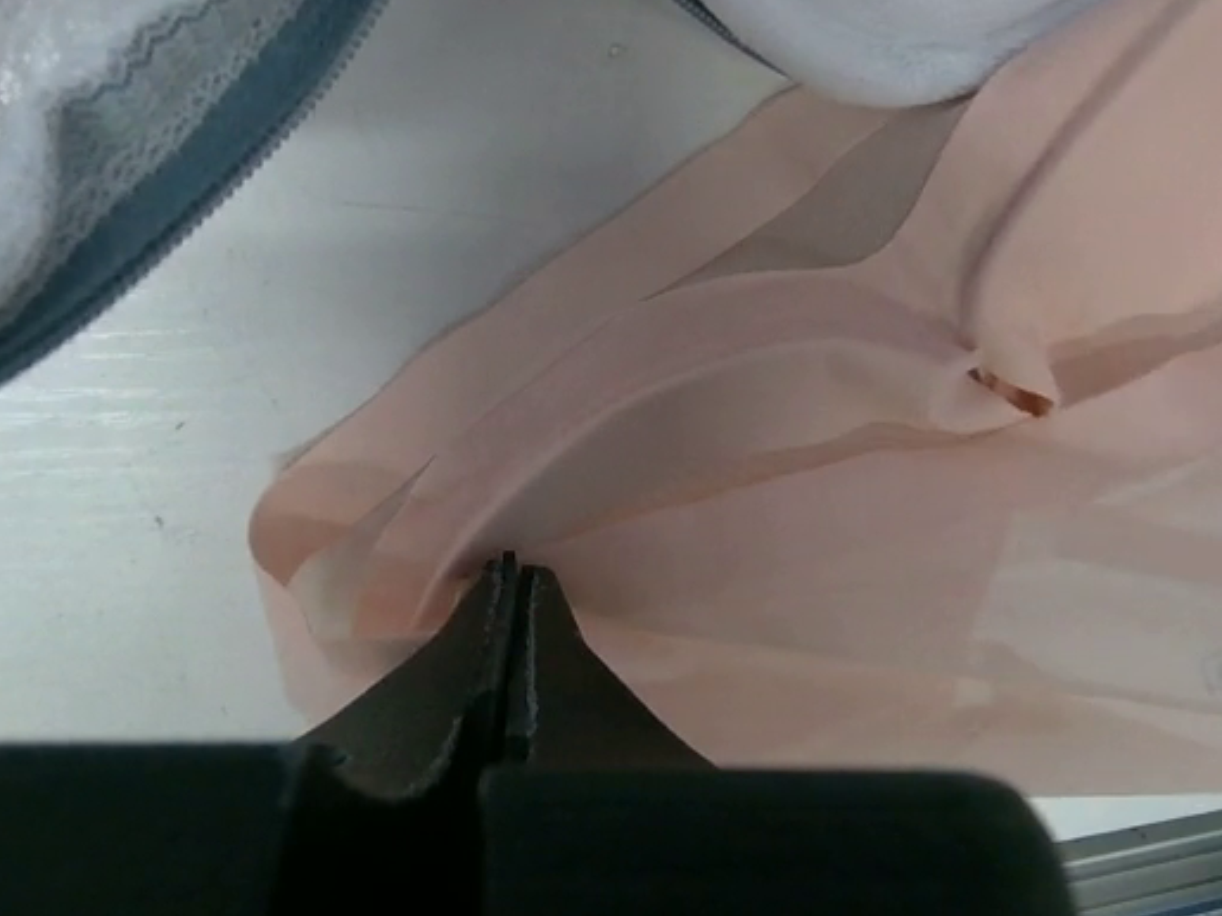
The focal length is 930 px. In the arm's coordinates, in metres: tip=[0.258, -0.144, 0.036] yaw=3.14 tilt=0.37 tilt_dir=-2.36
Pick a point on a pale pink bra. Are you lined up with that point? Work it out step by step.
Pale pink bra: pixel (890, 475)
Spot straight below the gripper: (512, 552)
Gap right in the picture: about 0.068 m
Gap up in the picture: about 0.005 m
Picture right, in the arm's axes = (cos(yaw), sin(yaw)) = (cos(3.14), sin(3.14)) = (-1.000, 0.002)
Picture up, in the arm's axes = (-sin(yaw), cos(yaw)) = (-0.002, -1.000)
Move = gap right * picture right + gap up * picture up = 0.068 * (-1.000, 0.002) + 0.005 * (-0.002, -1.000) = (-0.068, -0.005) m
Goal = tip + move = (0.258, -0.144) + (-0.068, -0.005) = (0.190, -0.149) m
Distance to move = sqrt((-0.068)^2 + (-0.005)^2) = 0.068 m
Lined up (within 0.02 m)? 0.068 >= 0.02, so no
